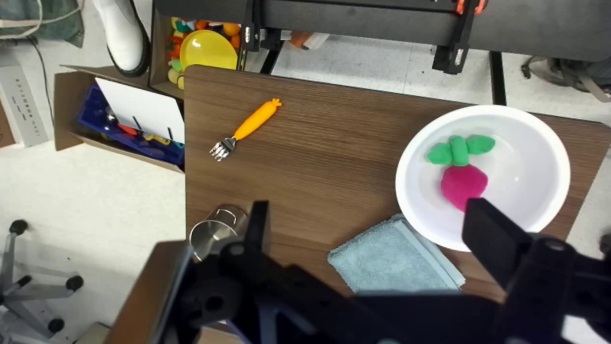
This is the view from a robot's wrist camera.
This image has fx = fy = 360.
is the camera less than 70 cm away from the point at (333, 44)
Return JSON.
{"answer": false}
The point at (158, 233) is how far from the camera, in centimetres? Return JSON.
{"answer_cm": 157.8}
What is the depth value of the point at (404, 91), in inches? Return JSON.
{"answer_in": 43.5}
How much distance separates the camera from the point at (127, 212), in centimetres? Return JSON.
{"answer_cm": 156.9}
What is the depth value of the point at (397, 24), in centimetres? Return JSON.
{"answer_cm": 44.8}
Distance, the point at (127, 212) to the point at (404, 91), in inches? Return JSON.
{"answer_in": 49.3}
